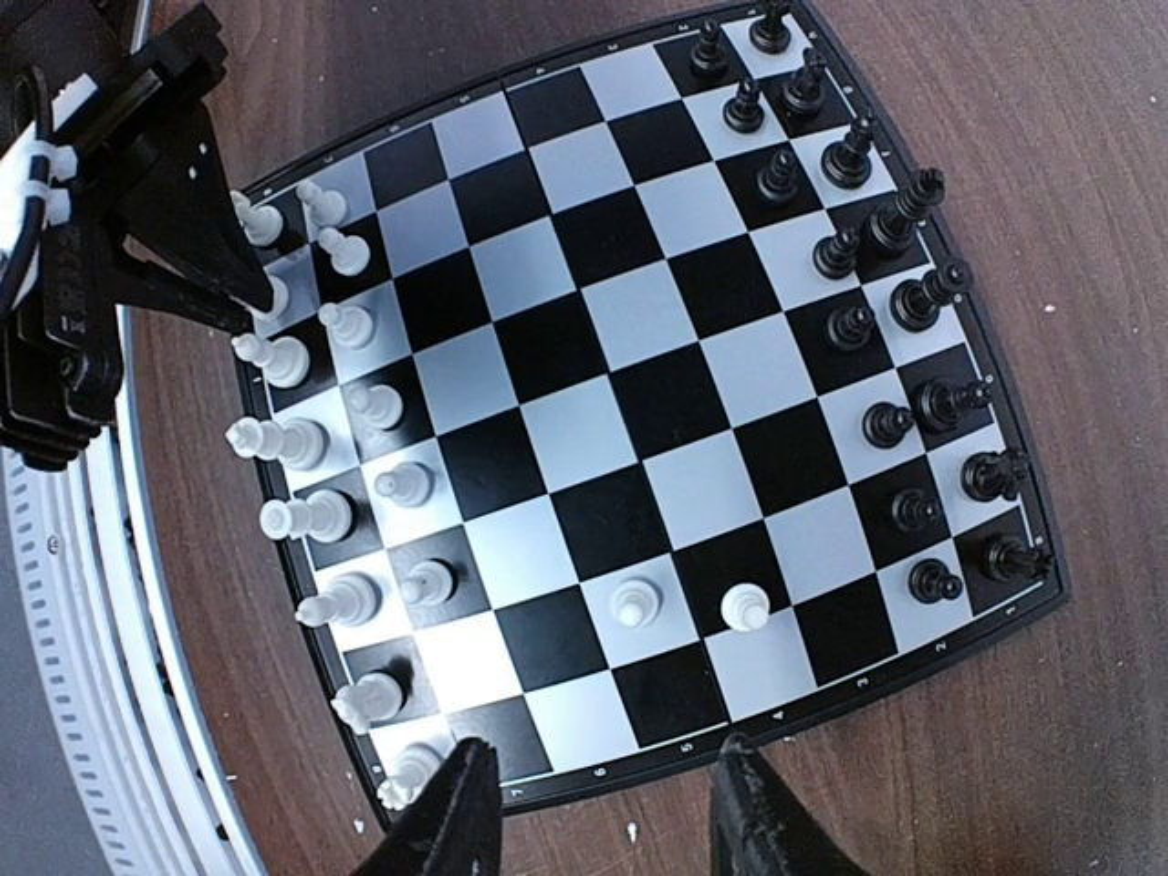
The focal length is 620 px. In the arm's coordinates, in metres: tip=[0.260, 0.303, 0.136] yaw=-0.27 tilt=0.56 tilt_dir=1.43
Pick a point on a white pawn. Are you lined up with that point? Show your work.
White pawn: at (351, 254)
Going straight down, the gripper lands at: (627, 642)
Offset right in the picture ≈ -0.100 m
Offset up in the picture ≈ 0.139 m
Picture right, in the arm's axes = (cos(yaw), sin(yaw)) = (cos(-0.27), sin(-0.27)) = (0.964, -0.267)
Picture up, in the arm's axes = (-sin(yaw), cos(yaw)) = (0.267, 0.964)
Move = offset right × picture right + offset up × picture up = -0.100 × (0.964, -0.267) + 0.139 × (0.267, 0.964) = (-0.059, 0.161) m
New position = tip + move = (0.260, 0.303) + (-0.059, 0.161) = (0.201, 0.464) m
Distance to move = √((-0.059)² + 0.161²) = 0.171 m
Lined up (within 0.02 m)? 0.171 ≥ 0.02, so no
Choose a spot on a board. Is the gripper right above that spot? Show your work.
Board: at (634, 406)
Going straight down, the gripper lands at: (627, 642)
Offset right in the picture ≈ 0.003 m
Offset up in the picture ≈ 0.079 m
Picture right, in the arm's axes = (cos(yaw), sin(yaw)) = (cos(-0.27), sin(-0.27)) = (0.964, -0.267)
Picture up, in the arm's axes = (-sin(yaw), cos(yaw)) = (0.267, 0.964)
Move = offset right × picture right + offset up × picture up = 0.003 × (0.964, -0.267) + 0.079 × (0.267, 0.964) = (0.024, 0.075) m
New position = tip + move = (0.260, 0.303) + (0.024, 0.075) = (0.284, 0.378) m
Distance to move = √(0.024² + 0.075²) = 0.079 m
Lined up (within 0.02 m)? 0.079 ≥ 0.02, so no
